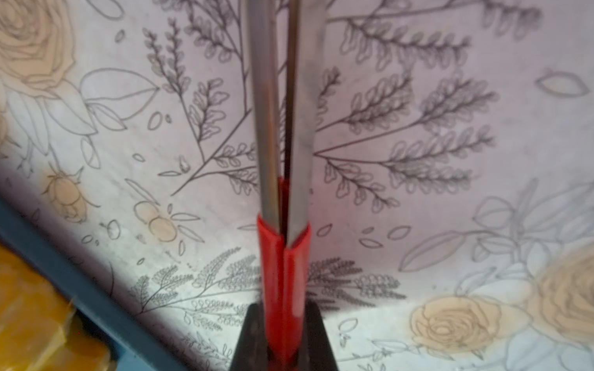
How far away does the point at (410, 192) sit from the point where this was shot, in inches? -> 2.9in
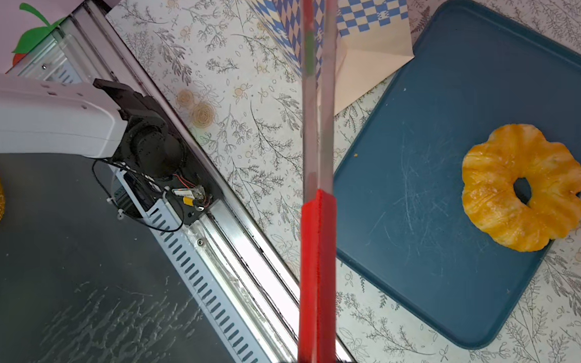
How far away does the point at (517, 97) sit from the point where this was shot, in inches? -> 17.7in
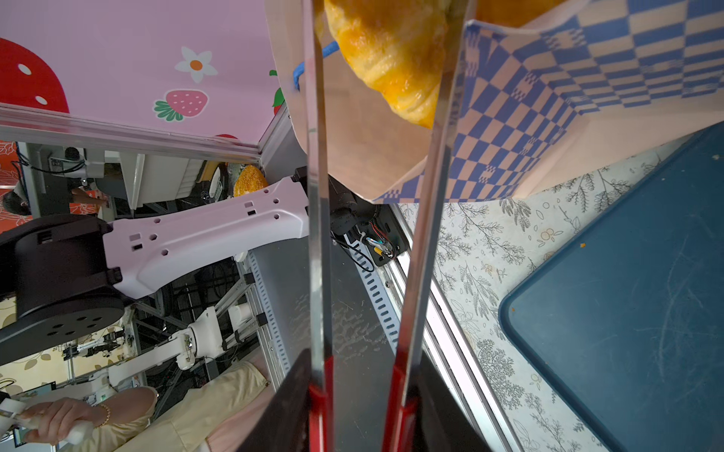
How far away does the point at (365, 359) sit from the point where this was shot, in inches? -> 18.9in
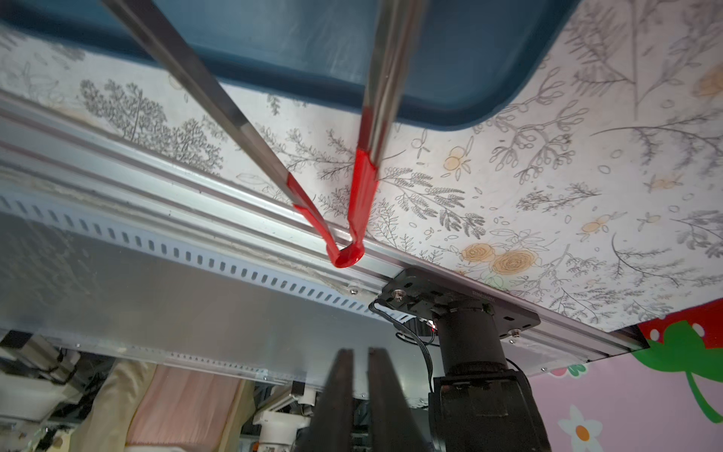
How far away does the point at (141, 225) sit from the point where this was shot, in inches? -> 9.1in
